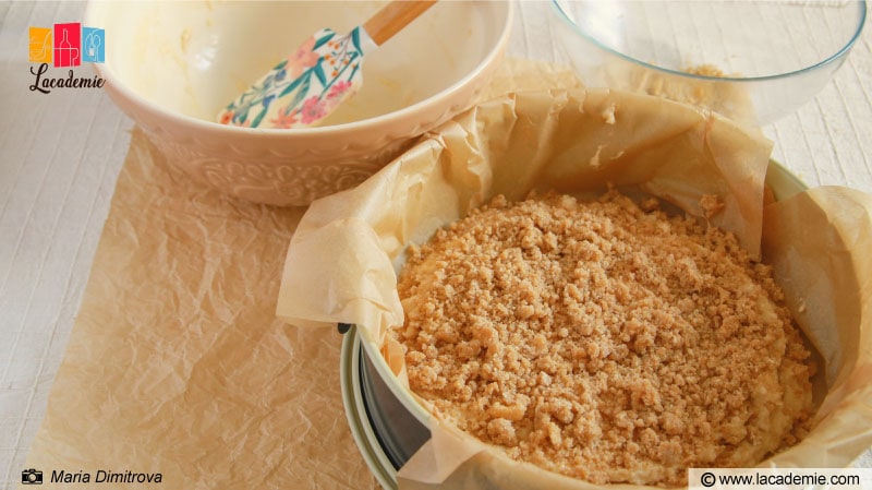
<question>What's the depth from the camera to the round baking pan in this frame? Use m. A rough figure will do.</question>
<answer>about 0.49 meters</answer>
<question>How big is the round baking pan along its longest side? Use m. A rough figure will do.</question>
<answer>about 0.23 meters</answer>
